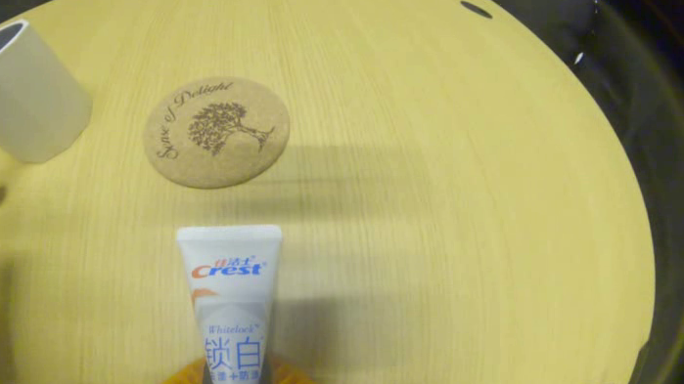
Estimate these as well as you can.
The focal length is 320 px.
Input: Work out whether the point at [167, 354] or the point at [392, 64] is the more distant one.
Output: The point at [392, 64]
Input: Which is the far one, the point at [468, 112] or the point at [338, 309]?
Output: The point at [468, 112]
Input: How far away does the point at [328, 345] sit from the point where this was shot?
Output: 13.1 cm
Input: Guess how far the point at [151, 167] is from the lens.
Output: 15.4 cm
Input: For this image, determine the depth of the point at [358, 272].
Output: 15.1 cm
Input: Calculate the distance from the point at [392, 64] to the point at [151, 167].
Output: 20.0 cm
